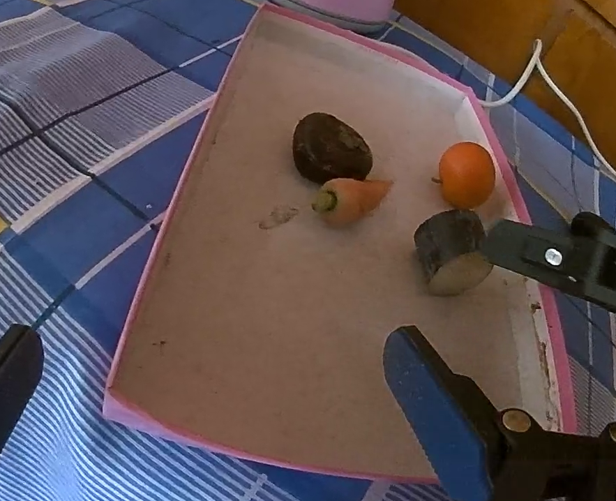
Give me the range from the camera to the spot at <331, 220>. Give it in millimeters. Roughly 200 mm
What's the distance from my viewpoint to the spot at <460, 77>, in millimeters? Roughly 426 mm
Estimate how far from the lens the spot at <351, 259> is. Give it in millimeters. Roughly 200 mm
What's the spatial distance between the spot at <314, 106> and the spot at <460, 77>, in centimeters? Roughly 24.9 cm
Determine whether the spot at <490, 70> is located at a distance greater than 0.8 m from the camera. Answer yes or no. No
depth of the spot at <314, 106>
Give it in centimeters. Roughly 26.8 cm
